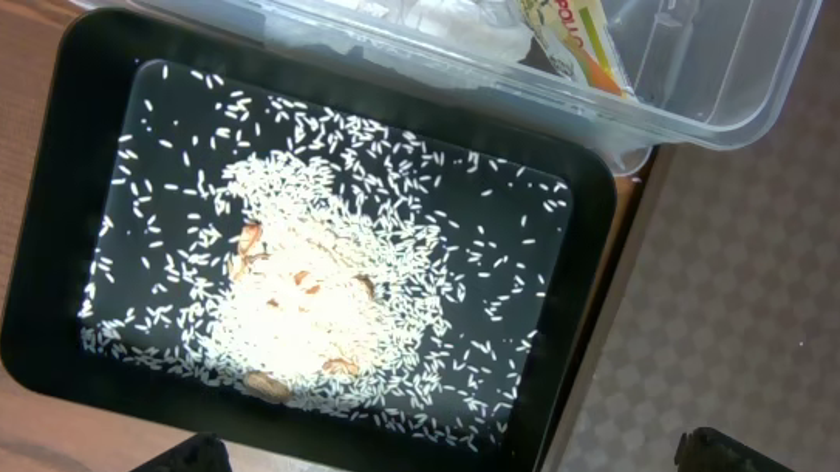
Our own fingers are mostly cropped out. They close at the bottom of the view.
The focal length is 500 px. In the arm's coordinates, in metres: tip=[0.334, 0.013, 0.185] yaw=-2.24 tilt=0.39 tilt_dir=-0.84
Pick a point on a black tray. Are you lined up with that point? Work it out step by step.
Black tray: at (45, 232)
Going straight down, the gripper lands at: (426, 313)
Error right in the image ≈ -0.188 m
Error up in the image ≈ 0.045 m
Image right, in the arm's axes = (cos(yaw), sin(yaw)) = (cos(-2.24), sin(-2.24)) = (-0.620, -0.784)
Image up, in the arm's axes = (-sin(yaw), cos(yaw)) = (0.784, -0.620)
Move = error right × image right + error up × image up = -0.188 × (-0.620, -0.784) + 0.045 × (0.784, -0.620) = (0.152, 0.119) m
New position = tip + move = (0.334, 0.013) + (0.152, 0.119) = (0.486, 0.132) m
Distance to move = √(0.152² + 0.119²) = 0.193 m
Lined up (within 0.02 m)? 0.193 ≥ 0.02, so no
